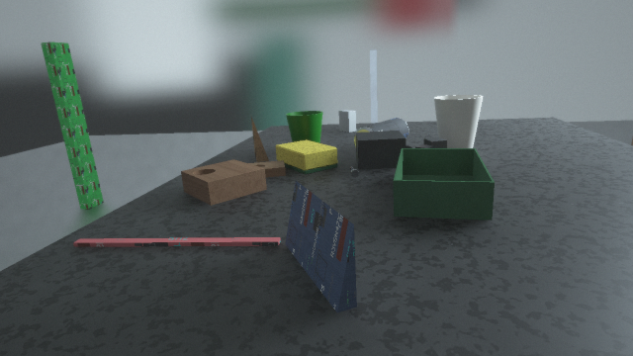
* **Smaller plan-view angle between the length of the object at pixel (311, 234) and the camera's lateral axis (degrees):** 68°
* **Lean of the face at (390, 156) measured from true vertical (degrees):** 0°
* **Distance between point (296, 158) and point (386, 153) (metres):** 0.147m
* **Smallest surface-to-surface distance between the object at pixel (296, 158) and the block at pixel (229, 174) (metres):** 0.085m
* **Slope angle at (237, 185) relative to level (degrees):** 90°
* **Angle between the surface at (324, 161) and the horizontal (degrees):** 89°
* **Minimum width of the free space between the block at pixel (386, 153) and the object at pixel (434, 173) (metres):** 0.046m
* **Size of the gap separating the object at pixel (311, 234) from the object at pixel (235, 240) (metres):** 0.006m
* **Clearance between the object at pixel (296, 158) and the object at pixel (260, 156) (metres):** 0.031m
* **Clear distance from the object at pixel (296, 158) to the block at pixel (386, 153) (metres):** 0.034m
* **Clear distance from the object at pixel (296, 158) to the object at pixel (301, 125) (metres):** 0.034m
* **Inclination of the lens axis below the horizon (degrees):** 16°
